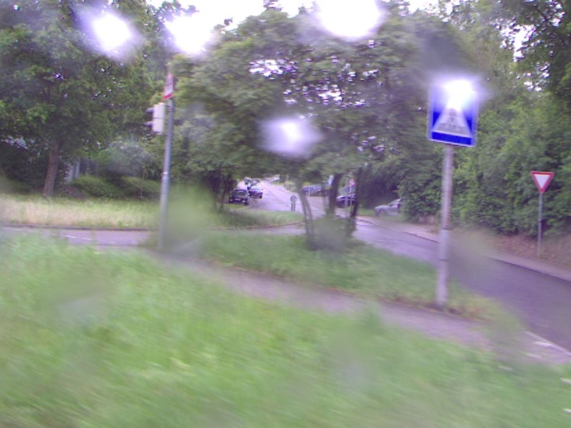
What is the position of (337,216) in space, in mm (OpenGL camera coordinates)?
(1148, -47, -13982)

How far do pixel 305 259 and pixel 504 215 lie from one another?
638 inches

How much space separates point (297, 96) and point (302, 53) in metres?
1.39

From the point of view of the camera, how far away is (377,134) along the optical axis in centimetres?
1165

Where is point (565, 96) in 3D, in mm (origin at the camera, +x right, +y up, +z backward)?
(11946, 4847, -25939)

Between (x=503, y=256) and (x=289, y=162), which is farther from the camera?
(x=503, y=256)

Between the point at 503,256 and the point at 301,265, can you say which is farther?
the point at 503,256

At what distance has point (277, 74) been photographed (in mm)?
13694

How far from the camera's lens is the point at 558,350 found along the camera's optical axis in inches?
289

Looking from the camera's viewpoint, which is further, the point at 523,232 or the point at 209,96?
the point at 523,232

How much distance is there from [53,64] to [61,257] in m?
29.6

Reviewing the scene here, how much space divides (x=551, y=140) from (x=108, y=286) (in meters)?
21.2

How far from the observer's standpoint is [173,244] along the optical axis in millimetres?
13523

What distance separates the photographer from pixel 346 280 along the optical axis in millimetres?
10763

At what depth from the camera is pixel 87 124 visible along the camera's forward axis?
117ft

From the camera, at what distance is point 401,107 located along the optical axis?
1215 centimetres

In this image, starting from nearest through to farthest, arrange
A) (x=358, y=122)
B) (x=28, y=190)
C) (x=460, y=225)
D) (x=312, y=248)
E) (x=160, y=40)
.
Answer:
(x=358, y=122) < (x=312, y=248) < (x=460, y=225) < (x=28, y=190) < (x=160, y=40)

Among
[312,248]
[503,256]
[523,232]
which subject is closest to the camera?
[312,248]

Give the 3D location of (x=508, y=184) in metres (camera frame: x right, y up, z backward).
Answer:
(9.41, 1.20, -25.98)

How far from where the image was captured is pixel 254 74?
11665 mm

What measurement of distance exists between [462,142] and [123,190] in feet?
136

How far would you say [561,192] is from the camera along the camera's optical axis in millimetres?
23594

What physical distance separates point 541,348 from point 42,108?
31.2 metres
